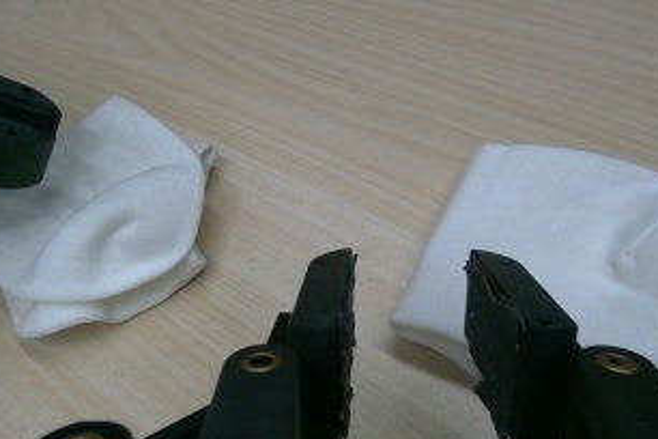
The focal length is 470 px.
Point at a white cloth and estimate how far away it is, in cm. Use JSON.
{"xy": [80, 242], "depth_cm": 14.7}
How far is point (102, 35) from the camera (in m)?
0.257
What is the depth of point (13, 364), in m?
0.150
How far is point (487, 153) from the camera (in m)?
0.167
